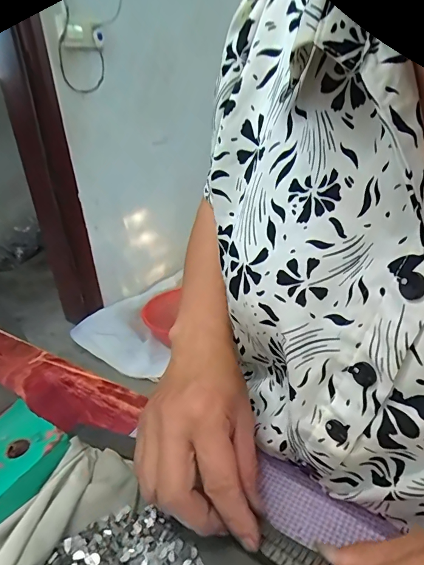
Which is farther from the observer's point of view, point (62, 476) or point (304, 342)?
point (62, 476)

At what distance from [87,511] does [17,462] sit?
0.06 meters

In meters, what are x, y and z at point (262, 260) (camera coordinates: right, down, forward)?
(0.030, -0.013, 0.235)

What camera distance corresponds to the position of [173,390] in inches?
9.88

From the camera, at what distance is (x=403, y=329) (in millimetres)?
171

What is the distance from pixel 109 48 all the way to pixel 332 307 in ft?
4.91

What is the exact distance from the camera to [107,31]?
134.3 centimetres

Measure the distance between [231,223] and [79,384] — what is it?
0.748 ft

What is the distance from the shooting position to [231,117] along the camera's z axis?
266 mm

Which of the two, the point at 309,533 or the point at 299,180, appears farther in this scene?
the point at 309,533

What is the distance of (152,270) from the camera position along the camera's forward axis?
2.01 meters

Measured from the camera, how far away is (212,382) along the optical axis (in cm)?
24.4

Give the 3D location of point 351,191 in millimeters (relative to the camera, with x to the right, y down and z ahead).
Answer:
(70, -46, 195)

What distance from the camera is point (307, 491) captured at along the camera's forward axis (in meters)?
0.27

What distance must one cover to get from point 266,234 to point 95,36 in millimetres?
1420

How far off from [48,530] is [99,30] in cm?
151.5

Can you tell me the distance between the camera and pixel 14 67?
132.5 centimetres

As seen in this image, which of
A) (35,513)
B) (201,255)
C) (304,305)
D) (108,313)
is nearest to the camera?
(304,305)

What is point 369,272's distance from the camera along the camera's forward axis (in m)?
0.19

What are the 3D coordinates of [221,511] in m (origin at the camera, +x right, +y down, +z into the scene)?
(0.005, 0.129, 0.219)

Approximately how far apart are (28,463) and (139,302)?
1552mm

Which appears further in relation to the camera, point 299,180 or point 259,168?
point 259,168

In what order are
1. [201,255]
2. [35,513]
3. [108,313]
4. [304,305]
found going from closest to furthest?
[304,305] → [35,513] → [201,255] → [108,313]
